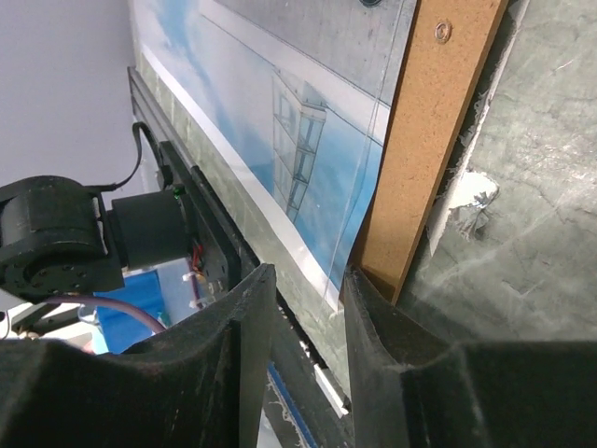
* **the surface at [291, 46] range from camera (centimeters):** 16
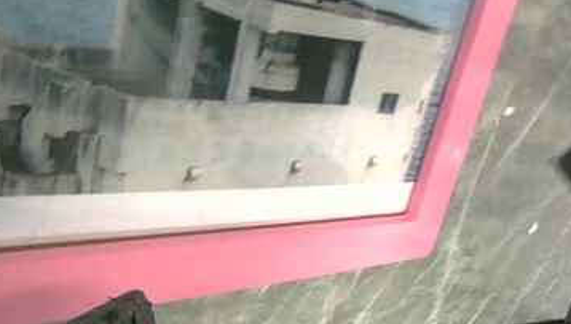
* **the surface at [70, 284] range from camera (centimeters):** 21
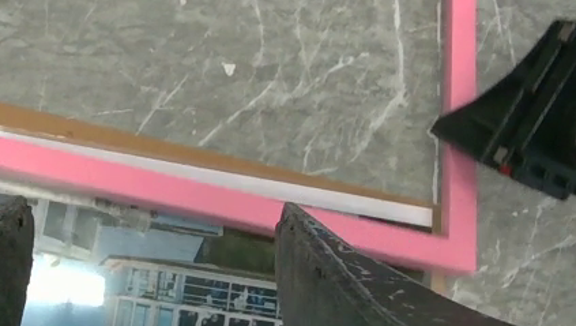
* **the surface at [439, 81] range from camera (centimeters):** 53
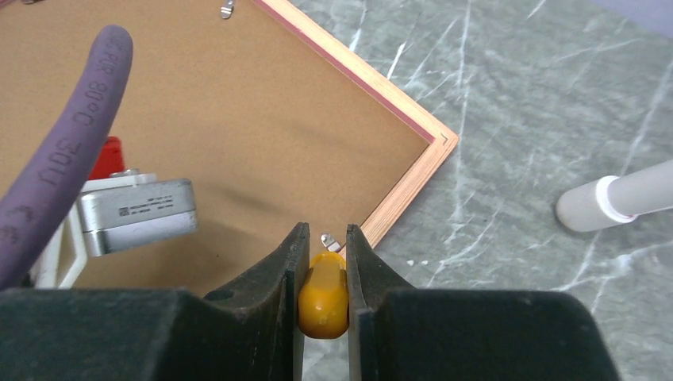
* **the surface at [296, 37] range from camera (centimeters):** 28
